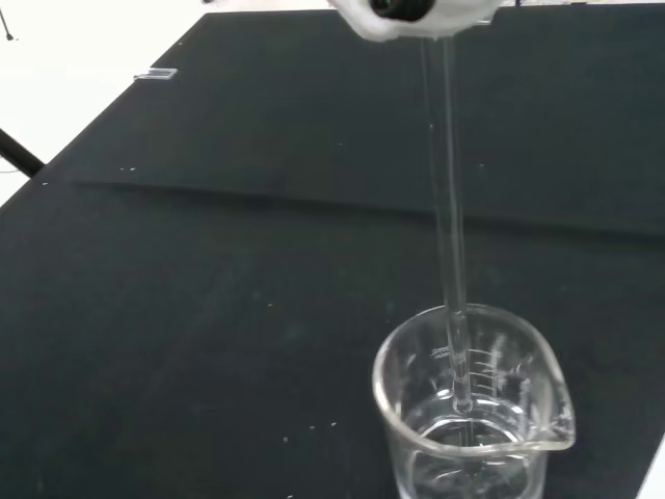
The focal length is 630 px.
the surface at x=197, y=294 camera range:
43.3 cm
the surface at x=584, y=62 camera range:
56.8 cm
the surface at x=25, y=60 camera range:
264.6 cm
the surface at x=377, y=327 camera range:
38.7 cm
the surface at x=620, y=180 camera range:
44.8 cm
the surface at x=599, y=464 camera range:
30.6 cm
